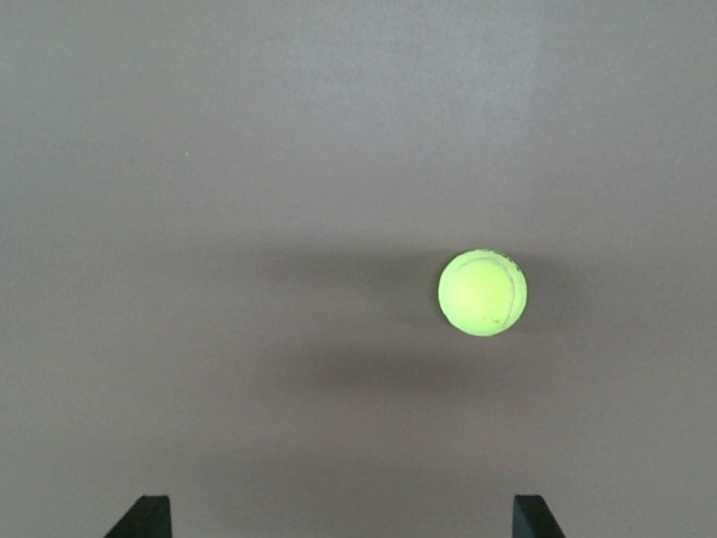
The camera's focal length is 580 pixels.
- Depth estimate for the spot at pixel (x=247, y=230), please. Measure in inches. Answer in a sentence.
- The estimated depth of the spot at pixel (x=247, y=230) from the camera is 18.5 inches.
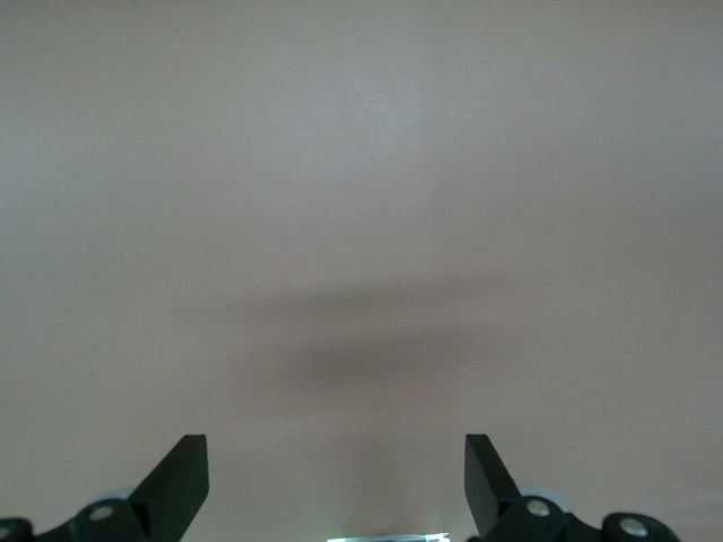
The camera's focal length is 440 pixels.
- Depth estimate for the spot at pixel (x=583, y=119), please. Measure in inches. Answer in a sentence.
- The estimated depth of the spot at pixel (x=583, y=119) from the camera is 21.8 inches.
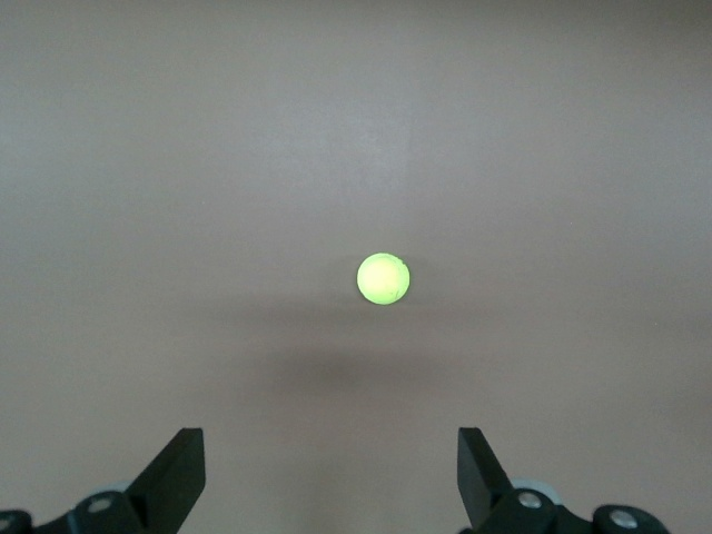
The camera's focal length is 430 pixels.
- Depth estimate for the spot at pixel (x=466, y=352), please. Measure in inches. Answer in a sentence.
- The estimated depth of the spot at pixel (x=466, y=352) from the camera is 23.2 inches.
